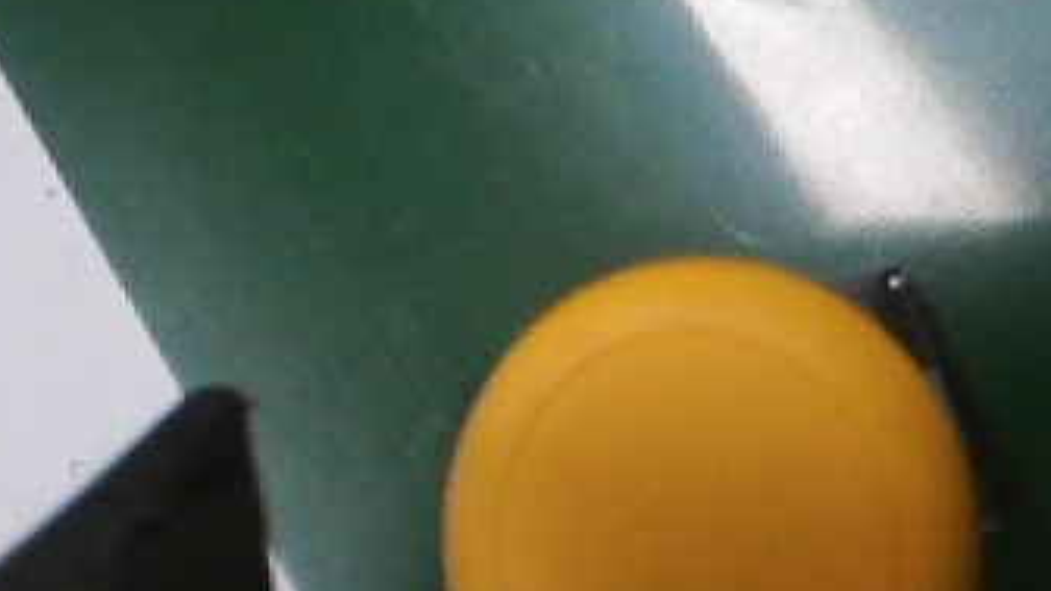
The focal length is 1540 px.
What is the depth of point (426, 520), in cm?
18.6
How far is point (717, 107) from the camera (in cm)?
18.5
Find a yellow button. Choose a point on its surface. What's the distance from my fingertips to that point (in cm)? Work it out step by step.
Where the fingertips would meet: at (690, 492), depth ≈ 11.7 cm
Yellow button: at (711, 514), depth ≈ 11.5 cm
Forward = object depth - fingertip depth = 11.5 - 11.7 = -0.2 cm
Right of the fingertips ≈ 0.2 cm
Down from the fingertips ≈ 0.1 cm
Distance = √(forward² + right² + down²) = √((-0.2)² + 0.2² + 0.1²) = 0.3 cm
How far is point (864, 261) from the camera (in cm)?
18.0
